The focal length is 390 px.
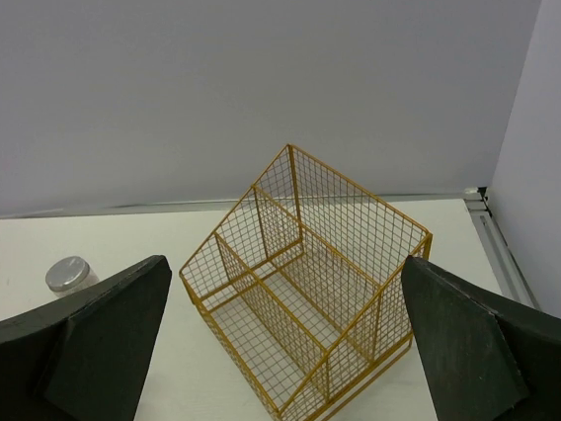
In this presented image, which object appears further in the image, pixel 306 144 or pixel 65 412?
pixel 306 144

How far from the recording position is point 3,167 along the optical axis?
87.2cm

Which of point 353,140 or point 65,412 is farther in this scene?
point 353,140

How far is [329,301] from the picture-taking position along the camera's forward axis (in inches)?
24.93

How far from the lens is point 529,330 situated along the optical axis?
7.4cm

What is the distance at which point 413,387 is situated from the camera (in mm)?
517

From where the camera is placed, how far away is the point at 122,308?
0.361 feet

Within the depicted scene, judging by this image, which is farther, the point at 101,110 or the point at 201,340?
the point at 101,110

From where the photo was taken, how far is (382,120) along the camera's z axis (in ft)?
2.310

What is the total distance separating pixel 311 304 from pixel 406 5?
48.1 cm

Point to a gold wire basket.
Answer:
(351, 234)

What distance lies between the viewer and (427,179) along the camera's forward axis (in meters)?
0.792

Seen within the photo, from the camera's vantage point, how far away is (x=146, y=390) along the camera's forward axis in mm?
564

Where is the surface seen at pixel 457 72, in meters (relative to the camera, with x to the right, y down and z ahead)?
(0.289, -0.225, 0.627)

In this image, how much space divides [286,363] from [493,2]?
60.1 cm

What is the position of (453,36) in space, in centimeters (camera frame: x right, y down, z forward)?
(26.6, -26.7, 58.8)

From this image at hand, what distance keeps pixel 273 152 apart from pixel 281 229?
15.8 cm

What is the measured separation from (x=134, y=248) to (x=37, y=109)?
33.0 centimetres
